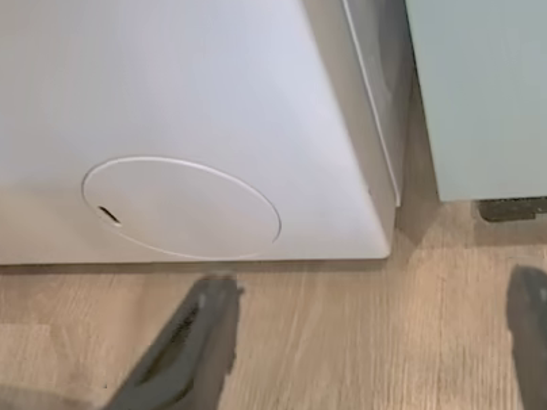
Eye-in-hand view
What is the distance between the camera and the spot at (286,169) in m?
0.334
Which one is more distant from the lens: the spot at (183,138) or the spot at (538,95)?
spot at (183,138)
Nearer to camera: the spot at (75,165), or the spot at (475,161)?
spot at (475,161)
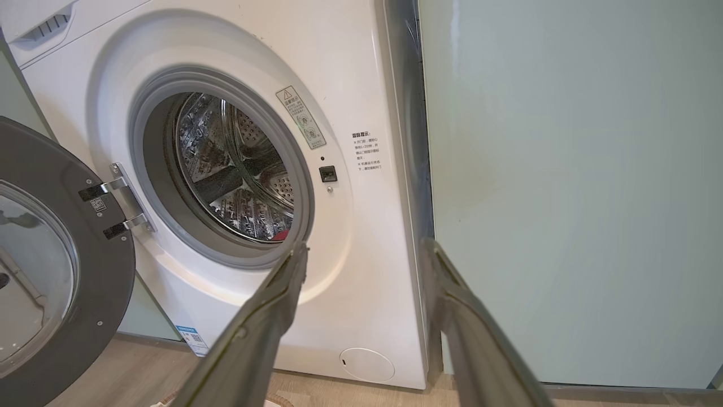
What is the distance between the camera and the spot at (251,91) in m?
0.353
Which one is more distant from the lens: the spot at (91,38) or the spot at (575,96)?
spot at (91,38)
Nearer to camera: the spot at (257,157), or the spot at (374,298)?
spot at (374,298)
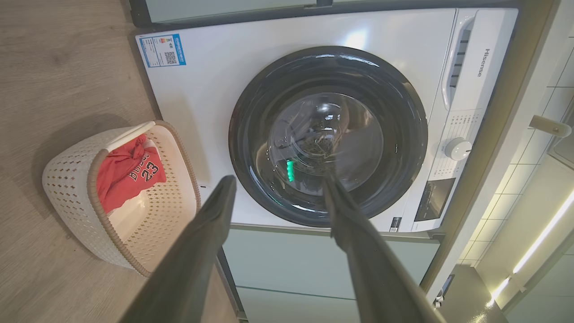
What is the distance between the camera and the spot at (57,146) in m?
0.387
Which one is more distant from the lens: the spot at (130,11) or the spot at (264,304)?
spot at (264,304)
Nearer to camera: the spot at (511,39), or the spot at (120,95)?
spot at (511,39)
